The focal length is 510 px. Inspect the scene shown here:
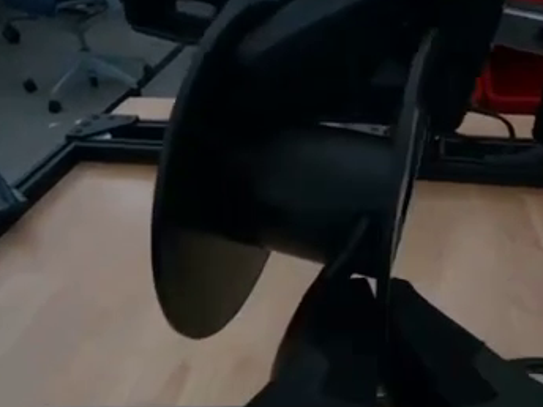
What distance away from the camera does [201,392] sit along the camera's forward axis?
1.056 feet

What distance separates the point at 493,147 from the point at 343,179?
487 millimetres

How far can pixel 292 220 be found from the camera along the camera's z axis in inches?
4.11

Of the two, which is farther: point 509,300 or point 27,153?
point 27,153

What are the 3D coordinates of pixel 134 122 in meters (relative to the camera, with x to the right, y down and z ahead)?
(-0.157, -0.094, 0.618)

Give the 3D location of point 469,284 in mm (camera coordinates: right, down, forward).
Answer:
(154, 63, 382)

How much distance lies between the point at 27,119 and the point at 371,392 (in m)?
2.846

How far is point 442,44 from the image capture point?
126mm

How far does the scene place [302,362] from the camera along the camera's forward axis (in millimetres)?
69

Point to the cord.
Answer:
[404,186]

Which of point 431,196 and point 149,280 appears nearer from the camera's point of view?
point 149,280

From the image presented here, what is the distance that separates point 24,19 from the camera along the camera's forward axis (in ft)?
13.200

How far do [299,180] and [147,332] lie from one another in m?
0.295

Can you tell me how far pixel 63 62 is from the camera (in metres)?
3.326

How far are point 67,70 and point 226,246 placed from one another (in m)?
3.352

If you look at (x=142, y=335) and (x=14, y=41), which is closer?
(x=142, y=335)

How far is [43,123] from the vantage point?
2553 mm

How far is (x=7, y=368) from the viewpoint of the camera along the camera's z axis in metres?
0.349
